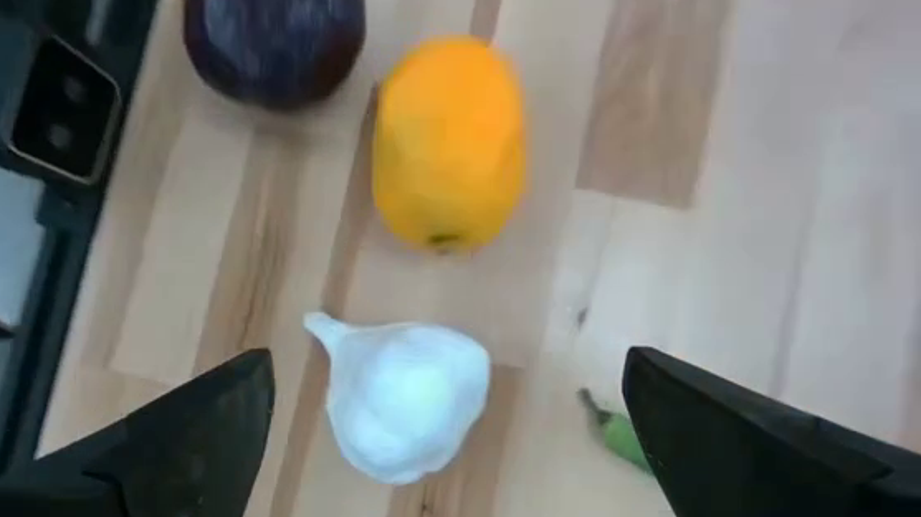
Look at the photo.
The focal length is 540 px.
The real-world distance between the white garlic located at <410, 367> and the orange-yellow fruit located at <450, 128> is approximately 7 cm.
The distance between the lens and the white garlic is 15 cm.
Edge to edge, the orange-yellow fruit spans 5 cm.
